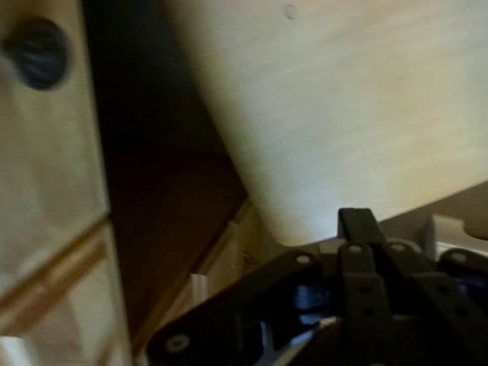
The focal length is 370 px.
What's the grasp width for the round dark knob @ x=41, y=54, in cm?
2.7
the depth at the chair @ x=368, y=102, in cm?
39.8
